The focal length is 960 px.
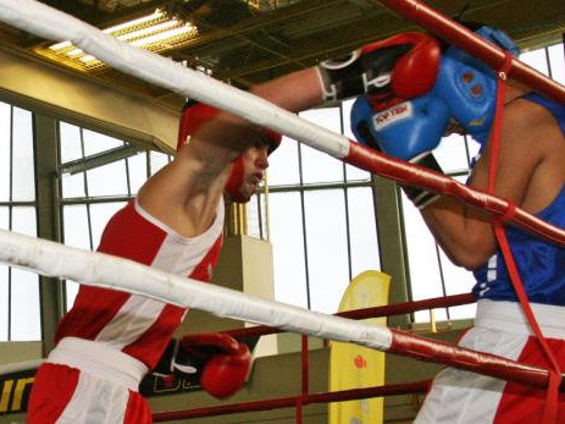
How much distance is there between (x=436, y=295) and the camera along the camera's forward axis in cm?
1395

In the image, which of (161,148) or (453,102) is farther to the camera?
(161,148)

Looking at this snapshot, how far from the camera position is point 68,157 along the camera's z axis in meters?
14.8

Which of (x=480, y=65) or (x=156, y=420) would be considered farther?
(x=156, y=420)

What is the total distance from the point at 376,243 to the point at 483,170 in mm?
12320

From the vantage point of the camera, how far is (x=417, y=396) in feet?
29.4

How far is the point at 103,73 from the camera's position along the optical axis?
939cm

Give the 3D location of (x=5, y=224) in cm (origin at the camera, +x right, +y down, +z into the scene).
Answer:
(-418, 18, 1453)

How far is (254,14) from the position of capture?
8797mm

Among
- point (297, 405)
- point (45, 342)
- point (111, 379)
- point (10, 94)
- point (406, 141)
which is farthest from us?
point (45, 342)

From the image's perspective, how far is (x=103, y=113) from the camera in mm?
9440

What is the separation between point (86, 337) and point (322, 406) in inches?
298

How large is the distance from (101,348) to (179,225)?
32 centimetres

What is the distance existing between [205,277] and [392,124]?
0.74m

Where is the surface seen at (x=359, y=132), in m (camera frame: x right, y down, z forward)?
(0.14, -0.15, 1.79)

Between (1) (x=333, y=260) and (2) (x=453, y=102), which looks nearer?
(2) (x=453, y=102)

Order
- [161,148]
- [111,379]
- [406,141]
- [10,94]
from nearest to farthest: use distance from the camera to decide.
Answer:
[406,141] → [111,379] → [10,94] → [161,148]

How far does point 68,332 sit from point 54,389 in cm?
14

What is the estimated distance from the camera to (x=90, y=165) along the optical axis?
14702 millimetres

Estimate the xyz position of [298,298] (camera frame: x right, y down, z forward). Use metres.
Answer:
(0.24, 1.32, 14.59)

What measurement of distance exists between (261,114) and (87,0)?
25.4 ft

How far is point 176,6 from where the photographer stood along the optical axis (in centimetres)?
844

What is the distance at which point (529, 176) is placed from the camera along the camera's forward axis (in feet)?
5.58
